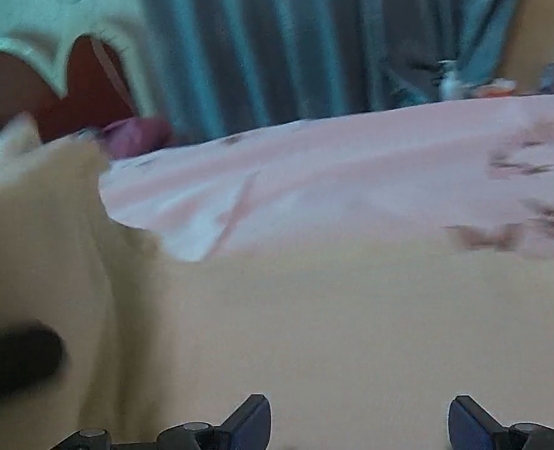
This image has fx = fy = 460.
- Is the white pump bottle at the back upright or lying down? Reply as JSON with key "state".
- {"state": "upright"}
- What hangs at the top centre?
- blue-grey curtains
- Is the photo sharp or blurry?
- blurry
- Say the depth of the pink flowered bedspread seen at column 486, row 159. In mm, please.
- roughly 361 millimeters
